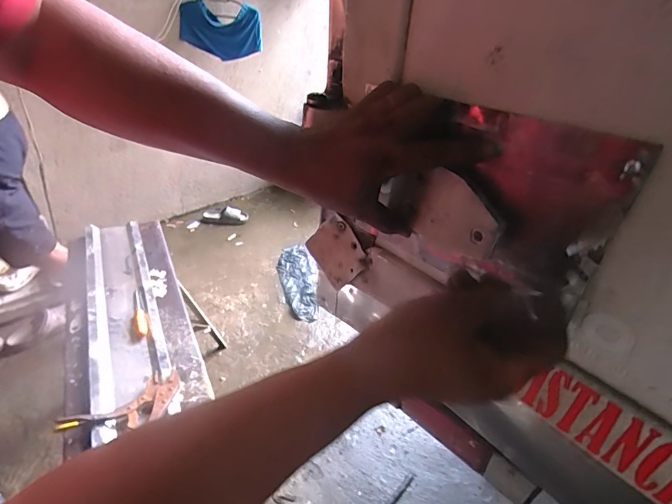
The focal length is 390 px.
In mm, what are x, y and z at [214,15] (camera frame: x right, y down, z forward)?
(-537, -1045, 1714)

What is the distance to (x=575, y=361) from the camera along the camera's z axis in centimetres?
33.7

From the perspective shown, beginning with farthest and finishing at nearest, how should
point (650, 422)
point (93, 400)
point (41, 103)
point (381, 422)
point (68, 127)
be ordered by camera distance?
point (68, 127), point (41, 103), point (381, 422), point (93, 400), point (650, 422)

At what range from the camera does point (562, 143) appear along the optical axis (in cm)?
28.8

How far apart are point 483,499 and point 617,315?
1097mm

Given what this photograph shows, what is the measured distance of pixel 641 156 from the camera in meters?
0.257

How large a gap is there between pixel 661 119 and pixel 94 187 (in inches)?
82.73

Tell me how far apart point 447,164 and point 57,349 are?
164.1 cm

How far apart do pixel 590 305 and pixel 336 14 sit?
0.361 meters

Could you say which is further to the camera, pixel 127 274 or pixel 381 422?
pixel 381 422

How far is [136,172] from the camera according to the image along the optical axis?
192.5 centimetres

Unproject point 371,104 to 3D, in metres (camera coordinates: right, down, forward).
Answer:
(0.032, -0.133, 0.350)

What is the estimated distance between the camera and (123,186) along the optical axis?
191.0 centimetres

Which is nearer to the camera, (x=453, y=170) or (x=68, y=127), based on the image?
(x=453, y=170)

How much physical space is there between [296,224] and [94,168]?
3.339ft

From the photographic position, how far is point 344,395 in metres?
0.269

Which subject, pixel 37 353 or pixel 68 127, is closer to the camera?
pixel 37 353

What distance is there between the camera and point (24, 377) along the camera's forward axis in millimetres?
1378

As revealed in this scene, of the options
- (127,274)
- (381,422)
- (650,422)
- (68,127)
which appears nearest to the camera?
(650,422)

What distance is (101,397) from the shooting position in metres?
0.774

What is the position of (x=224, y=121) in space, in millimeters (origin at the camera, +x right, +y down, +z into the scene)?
(-100, -117, 347)

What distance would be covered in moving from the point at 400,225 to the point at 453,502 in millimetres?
1094

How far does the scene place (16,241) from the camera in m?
1.192
